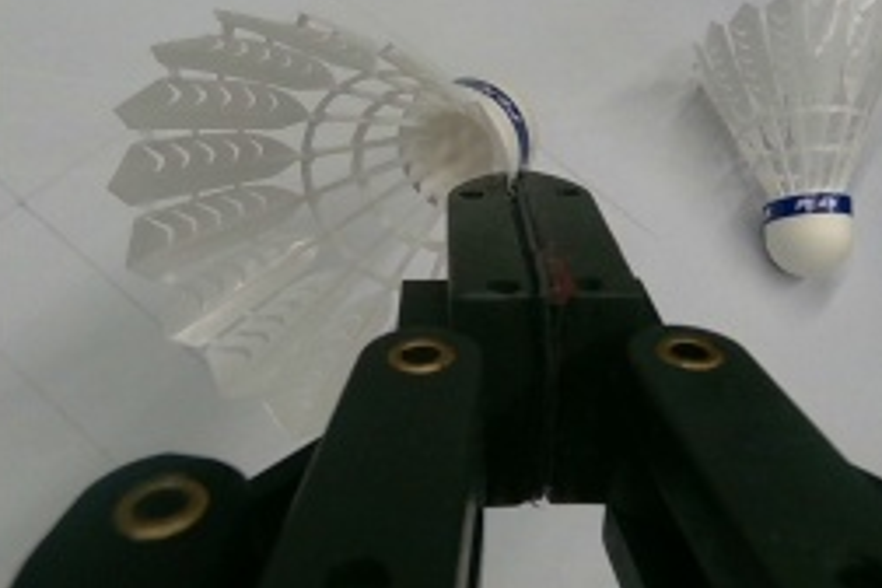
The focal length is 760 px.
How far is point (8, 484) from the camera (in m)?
0.173
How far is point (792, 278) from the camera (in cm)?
24.2
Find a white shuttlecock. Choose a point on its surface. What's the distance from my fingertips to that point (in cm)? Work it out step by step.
Where the fingertips would meet: pixel (507, 255), depth ≈ 10.8 cm
White shuttlecock: pixel (796, 64), depth ≈ 22.0 cm
Forward = object depth − fingertip depth = 22.0 − 10.8 = 11.2 cm
Right of the fingertips ≈ 8.9 cm
Down from the fingertips ≈ -6.0 cm
Straight-line distance = √(forward² + right² + down²) = √(11.2² + 8.9² + (-6.0)²) = 15.5 cm
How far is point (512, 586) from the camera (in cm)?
18.5
